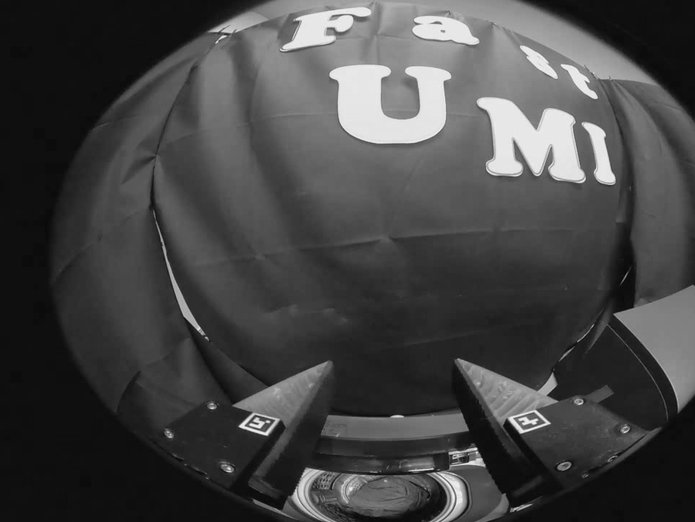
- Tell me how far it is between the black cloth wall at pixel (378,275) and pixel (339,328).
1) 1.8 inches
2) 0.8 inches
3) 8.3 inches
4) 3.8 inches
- 3)
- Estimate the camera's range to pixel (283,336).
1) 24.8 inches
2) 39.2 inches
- 1)
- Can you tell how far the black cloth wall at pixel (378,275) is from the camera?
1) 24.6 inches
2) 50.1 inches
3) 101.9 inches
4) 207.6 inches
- 1)
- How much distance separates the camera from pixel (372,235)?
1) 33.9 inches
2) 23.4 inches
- 2)
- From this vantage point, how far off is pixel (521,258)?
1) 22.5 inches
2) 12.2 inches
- 1)
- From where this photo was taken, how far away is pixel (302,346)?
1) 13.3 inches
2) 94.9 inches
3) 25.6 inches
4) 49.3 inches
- 3)
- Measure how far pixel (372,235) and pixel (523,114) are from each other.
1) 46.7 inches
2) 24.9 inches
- 2)
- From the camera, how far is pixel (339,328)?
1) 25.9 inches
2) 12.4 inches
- 1)
